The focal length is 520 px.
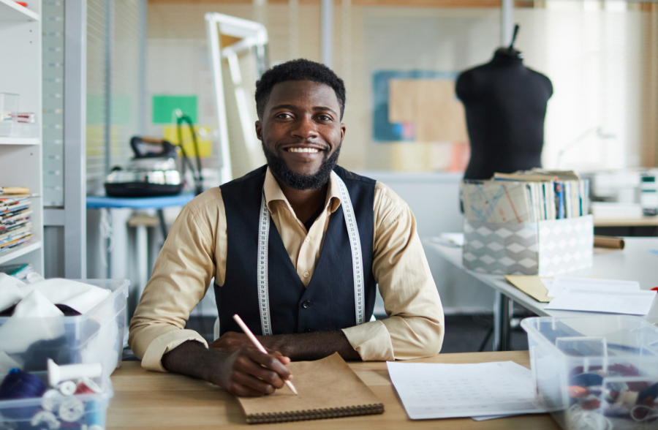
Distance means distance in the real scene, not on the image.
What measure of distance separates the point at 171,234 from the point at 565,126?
3.62 meters

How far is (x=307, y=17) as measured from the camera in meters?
3.92

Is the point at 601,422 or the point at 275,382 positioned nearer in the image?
the point at 601,422

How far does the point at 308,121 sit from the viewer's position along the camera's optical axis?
137cm

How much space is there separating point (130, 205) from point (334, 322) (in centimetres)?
151

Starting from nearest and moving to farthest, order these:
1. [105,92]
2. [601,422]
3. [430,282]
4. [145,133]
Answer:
[601,422], [430,282], [105,92], [145,133]

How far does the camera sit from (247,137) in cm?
342

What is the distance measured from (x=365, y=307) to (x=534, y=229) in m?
0.74

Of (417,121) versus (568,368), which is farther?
(417,121)

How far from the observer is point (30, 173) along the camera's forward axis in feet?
6.24

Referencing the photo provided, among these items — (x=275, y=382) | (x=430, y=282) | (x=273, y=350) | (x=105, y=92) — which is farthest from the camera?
(x=105, y=92)

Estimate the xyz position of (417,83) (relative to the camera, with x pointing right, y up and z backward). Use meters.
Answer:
(0.67, 1.00, -3.99)

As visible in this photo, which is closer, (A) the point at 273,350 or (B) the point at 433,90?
(A) the point at 273,350

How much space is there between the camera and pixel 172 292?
49.7 inches

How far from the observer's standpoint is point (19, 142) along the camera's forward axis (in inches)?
69.7

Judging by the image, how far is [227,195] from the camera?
4.53 ft

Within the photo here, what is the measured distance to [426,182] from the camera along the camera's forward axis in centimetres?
395

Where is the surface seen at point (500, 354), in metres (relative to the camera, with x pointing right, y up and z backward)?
(0.37, -0.30, -1.14)

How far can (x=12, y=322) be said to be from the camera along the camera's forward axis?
83 centimetres

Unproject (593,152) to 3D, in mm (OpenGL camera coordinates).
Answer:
(2077, 491, -4125)

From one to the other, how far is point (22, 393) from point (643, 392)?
864 mm

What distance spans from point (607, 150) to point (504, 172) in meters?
2.09

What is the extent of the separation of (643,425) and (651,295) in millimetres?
916
